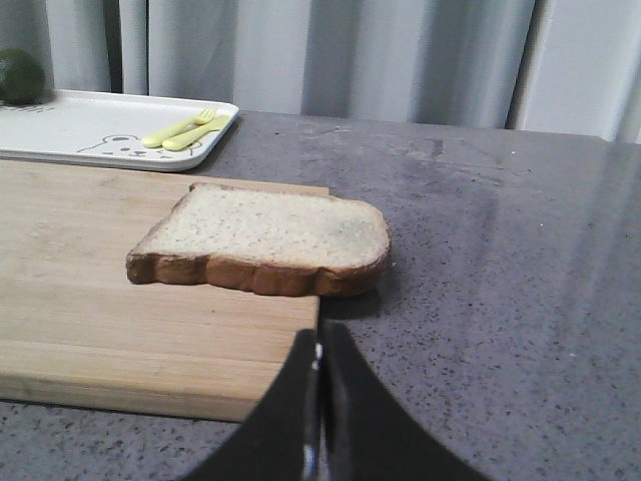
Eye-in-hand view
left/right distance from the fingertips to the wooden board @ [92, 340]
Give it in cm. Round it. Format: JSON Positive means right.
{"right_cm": -10}
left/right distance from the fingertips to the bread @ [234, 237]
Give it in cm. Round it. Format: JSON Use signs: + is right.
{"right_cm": -5}
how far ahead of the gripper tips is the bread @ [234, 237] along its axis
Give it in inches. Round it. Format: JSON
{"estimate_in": 6}
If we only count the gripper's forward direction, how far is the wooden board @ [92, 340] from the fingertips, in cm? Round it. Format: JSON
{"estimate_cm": 9}
